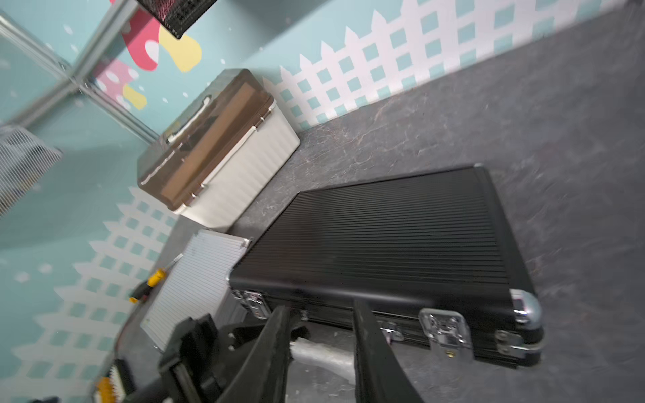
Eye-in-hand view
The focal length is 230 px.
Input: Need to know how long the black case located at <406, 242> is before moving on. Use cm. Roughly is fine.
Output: 31 centimeters
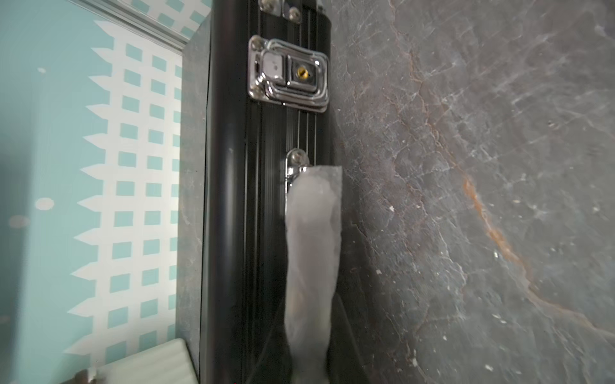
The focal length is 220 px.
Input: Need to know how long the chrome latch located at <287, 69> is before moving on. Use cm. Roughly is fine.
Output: 4 centimeters
